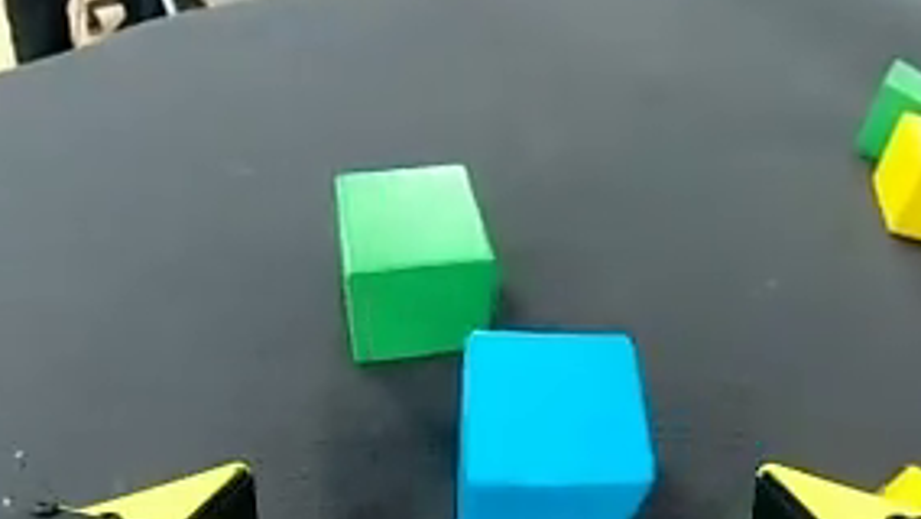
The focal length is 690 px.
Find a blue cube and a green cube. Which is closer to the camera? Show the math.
Blue cube: at (556, 439), depth ≈ 10.5 cm
Green cube: at (413, 235), depth ≈ 13.5 cm
Comparison: 10.5 < 13.5
Answer: blue cube
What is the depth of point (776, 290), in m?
0.178
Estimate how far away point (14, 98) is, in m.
0.205
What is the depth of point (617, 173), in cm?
20.7
